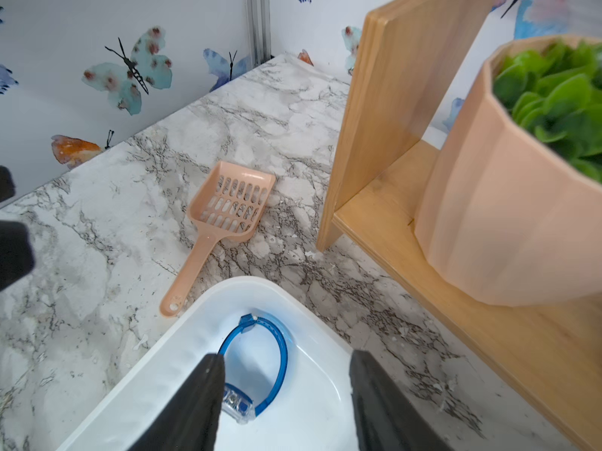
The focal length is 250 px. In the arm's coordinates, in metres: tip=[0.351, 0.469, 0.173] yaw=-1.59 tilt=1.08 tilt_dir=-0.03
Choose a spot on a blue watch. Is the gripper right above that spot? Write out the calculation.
Blue watch: pixel (242, 408)
Spot straight below the gripper: (277, 394)
Error right in the image ≈ -0.026 m
Error up in the image ≈ -0.009 m
Image right, in the arm's axes = (cos(yaw), sin(yaw)) = (cos(-1.59), sin(-1.59)) = (-0.019, -1.000)
Image up, in the arm's axes = (-sin(yaw), cos(yaw)) = (1.000, -0.019)
Move = error right × image right + error up × image up = -0.026 × (-0.019, -1.000) + (-0.009) × (1.000, -0.019) = (-0.009, 0.026) m
Target = tip + move = (0.351, 0.469) + (-0.009, 0.026) = (0.342, 0.495) m
Length of the move = √((-0.009)² + 0.026²) = 0.028 m
Lined up (within 0.02 m)? 0.028 ≥ 0.02, so no
